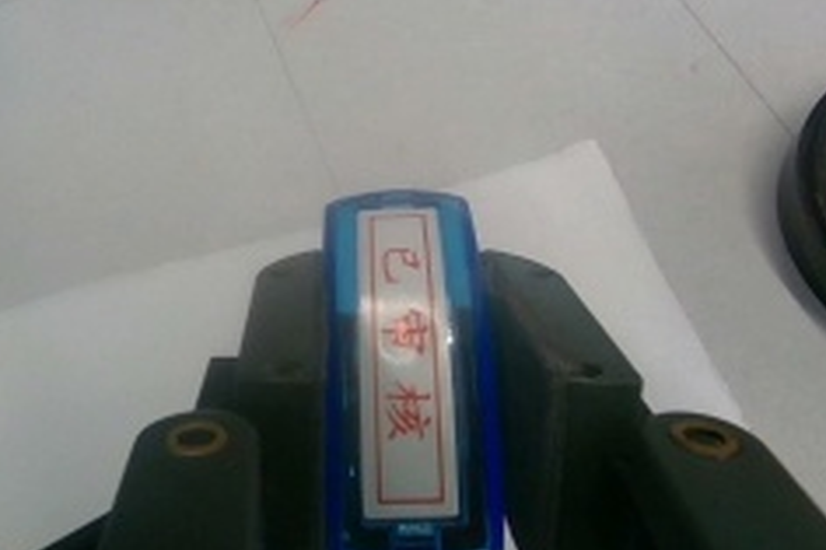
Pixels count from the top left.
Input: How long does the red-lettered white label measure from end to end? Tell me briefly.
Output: End to end, the red-lettered white label spans about 1.5 inches.
